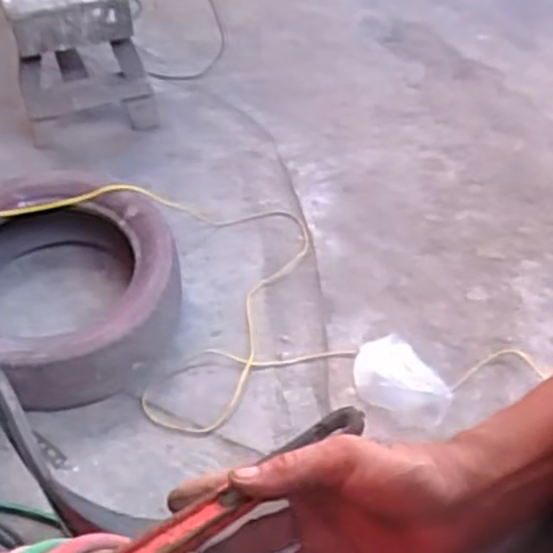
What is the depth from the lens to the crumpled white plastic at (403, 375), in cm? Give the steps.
Edge pixels: (359, 347), (437, 424)
True size across the view ≈ 22.5 cm
Size in pixels = √((437 - 359)² + (424 - 347)²) = 110 px
Focal length ≈ 770 px
Depth = focal length × true size / size in pixels = 770 × 22.5 / 110 = 157.5 cm
